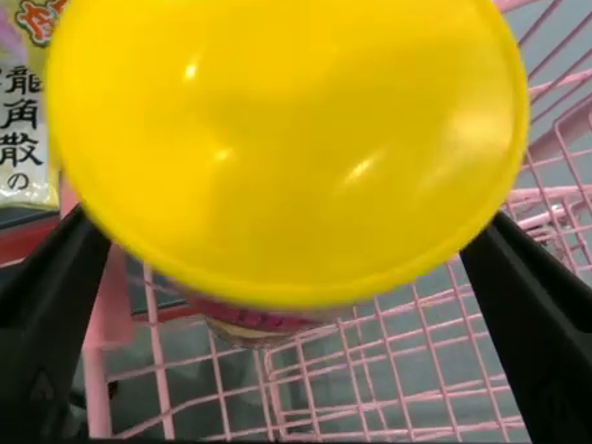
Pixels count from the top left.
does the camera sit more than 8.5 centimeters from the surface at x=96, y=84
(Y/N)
N.
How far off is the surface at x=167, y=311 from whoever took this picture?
77.1 centimeters.
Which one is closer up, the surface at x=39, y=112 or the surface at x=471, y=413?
The surface at x=39, y=112.
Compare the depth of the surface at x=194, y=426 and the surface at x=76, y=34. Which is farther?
The surface at x=194, y=426.
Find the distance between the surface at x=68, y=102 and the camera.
5.2 centimeters.
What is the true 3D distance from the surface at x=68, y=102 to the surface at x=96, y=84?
0.4 centimeters.
